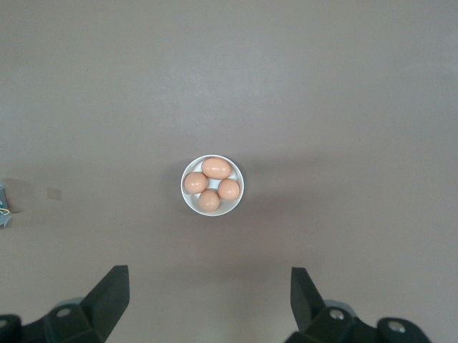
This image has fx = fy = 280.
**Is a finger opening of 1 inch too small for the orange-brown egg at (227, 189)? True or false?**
True.

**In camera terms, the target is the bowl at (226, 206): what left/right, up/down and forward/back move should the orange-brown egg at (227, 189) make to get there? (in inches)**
left: 0.1, down: 1.4 and forward: 0.6

